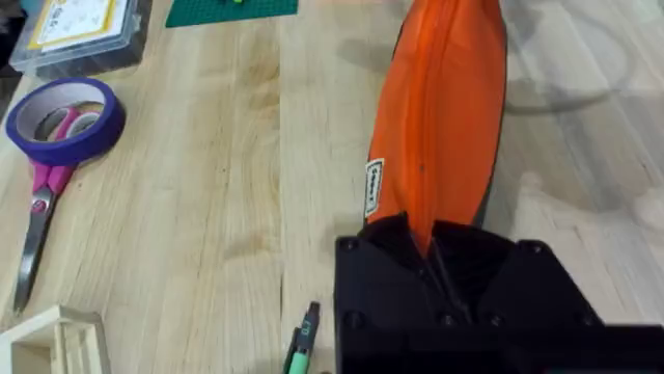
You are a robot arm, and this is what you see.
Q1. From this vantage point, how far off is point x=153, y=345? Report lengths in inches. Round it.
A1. 11

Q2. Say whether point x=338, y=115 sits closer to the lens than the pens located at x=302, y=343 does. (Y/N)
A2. N.

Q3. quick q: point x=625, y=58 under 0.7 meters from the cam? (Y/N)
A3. Y.

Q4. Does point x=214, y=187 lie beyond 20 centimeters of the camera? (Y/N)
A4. Y.

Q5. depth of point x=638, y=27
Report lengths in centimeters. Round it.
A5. 34

